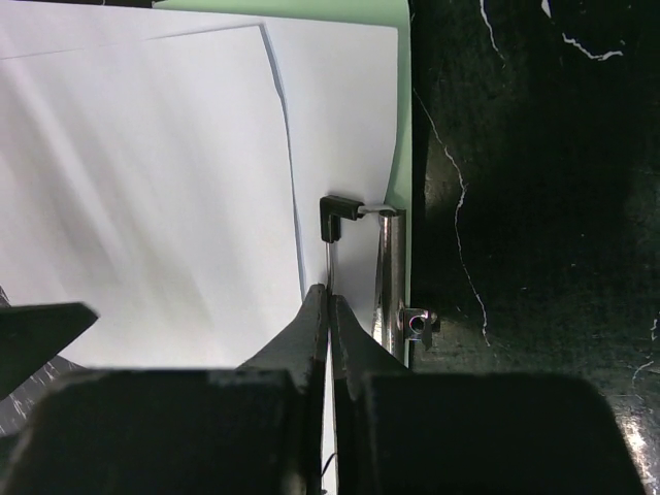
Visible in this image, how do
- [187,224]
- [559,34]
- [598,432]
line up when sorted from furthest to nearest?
[187,224] → [559,34] → [598,432]

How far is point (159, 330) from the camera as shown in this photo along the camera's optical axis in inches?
9.10

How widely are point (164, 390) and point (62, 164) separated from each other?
232mm

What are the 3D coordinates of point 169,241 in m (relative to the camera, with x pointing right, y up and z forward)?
(-0.080, 0.005, 0.196)

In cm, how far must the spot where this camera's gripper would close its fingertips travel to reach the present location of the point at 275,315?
3.9

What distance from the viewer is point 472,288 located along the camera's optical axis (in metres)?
0.131

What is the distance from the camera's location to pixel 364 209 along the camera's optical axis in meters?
0.131

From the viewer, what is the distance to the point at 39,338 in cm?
20.9

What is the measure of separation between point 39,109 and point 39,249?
0.333ft

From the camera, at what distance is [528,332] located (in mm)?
128

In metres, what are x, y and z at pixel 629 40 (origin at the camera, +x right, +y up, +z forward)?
(0.067, 0.048, 0.091)

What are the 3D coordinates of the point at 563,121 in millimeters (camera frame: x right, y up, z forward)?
(59, 34, 102)

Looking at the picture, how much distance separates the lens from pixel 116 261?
0.227 m

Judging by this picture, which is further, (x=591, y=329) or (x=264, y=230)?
(x=264, y=230)

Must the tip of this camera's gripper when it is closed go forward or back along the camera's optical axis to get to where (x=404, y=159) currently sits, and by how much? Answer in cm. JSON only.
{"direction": "back", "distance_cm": 2.4}

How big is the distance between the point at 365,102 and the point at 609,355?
0.105 m

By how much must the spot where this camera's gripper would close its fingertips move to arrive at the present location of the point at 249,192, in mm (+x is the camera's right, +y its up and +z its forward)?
(-32, 43, 10)

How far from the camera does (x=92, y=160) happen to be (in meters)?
0.201

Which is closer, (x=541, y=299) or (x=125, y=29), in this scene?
(x=541, y=299)

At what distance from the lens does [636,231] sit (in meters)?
0.103

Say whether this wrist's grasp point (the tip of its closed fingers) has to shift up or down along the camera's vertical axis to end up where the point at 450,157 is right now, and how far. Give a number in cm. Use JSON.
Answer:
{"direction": "up", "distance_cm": 4.7}

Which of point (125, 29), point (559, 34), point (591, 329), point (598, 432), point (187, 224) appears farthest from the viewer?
point (187, 224)

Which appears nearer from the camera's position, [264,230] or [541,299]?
[541,299]

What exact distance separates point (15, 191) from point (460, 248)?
0.270 metres

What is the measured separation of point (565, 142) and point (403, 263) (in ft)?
0.188

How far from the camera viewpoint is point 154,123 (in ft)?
0.557

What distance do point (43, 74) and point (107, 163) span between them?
50mm
